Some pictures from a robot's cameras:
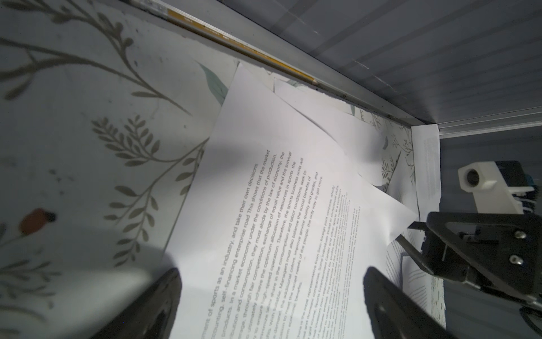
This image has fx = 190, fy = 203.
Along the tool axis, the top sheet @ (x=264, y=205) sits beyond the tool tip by 50 mm.
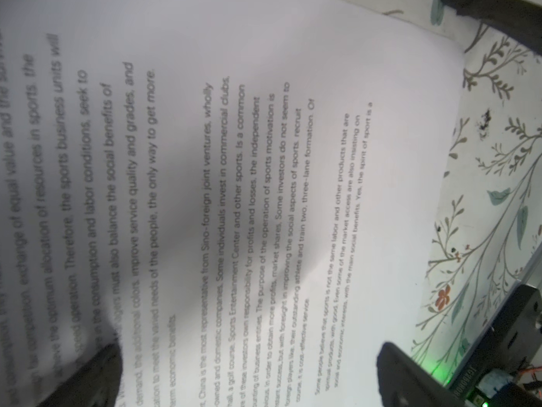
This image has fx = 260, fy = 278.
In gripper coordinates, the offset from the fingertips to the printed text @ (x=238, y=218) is 3 mm left, 37 mm up and 33 mm forward.
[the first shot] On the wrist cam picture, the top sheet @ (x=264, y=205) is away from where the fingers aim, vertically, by 5 mm up.
